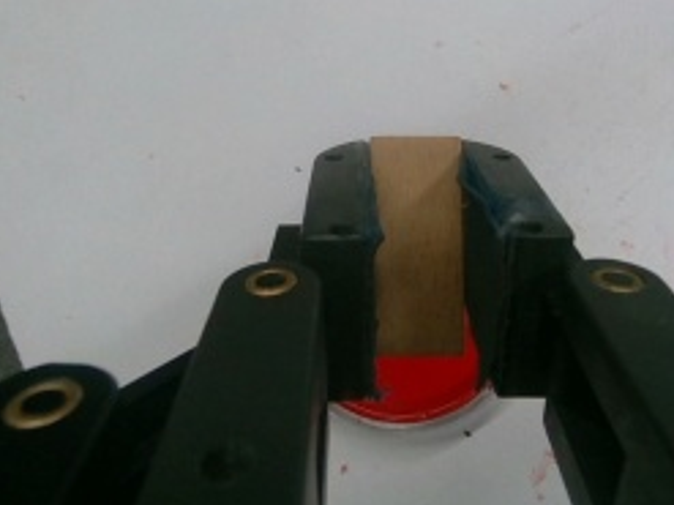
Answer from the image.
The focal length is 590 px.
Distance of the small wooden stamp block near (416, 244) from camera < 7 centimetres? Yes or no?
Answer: No.
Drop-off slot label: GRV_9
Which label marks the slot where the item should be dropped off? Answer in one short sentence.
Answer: The item should go to the slot labelled GRV_9.
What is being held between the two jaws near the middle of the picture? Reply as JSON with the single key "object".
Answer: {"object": "wooden block"}
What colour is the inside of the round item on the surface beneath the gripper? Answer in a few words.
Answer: Bright red
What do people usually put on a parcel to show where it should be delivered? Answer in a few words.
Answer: An address label
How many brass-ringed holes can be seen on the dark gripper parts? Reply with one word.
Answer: Three
